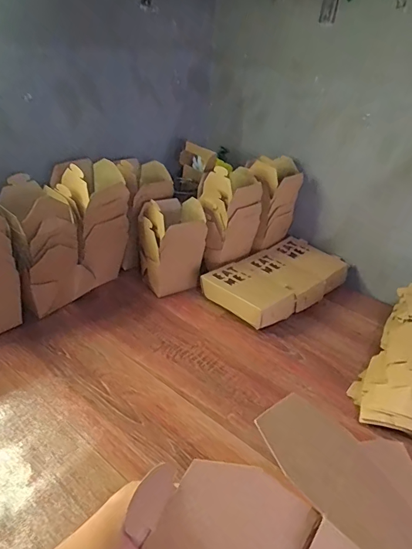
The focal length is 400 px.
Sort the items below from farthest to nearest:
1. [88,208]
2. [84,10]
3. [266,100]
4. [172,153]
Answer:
[172,153], [266,100], [84,10], [88,208]

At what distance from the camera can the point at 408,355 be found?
1.816ft

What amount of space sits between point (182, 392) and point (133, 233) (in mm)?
324

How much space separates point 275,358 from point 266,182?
1.128 feet

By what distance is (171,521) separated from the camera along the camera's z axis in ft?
0.576

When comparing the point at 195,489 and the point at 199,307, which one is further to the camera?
the point at 199,307

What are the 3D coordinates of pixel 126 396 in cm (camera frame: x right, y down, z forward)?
(-10.6, 16.3, 53.7)

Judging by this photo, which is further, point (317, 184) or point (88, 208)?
point (317, 184)

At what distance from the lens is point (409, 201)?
736 millimetres

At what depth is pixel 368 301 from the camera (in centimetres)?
80.3

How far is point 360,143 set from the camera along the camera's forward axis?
756mm

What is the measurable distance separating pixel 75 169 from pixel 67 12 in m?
0.265

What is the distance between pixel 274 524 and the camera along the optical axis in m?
0.165

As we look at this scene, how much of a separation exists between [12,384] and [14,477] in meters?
0.136

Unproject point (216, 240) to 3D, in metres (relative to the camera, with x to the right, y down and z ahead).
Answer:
(0.019, -0.064, 0.749)

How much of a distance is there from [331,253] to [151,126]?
512 mm

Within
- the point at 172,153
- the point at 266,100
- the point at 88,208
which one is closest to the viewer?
the point at 88,208

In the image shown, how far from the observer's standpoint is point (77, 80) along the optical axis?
764 mm

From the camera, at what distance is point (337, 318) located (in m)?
0.753

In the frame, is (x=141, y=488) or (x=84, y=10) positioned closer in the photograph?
(x=141, y=488)

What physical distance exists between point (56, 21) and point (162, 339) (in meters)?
0.537

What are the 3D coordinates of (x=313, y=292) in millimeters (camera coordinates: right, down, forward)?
(197, 33, 739)

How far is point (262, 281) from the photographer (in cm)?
73.2
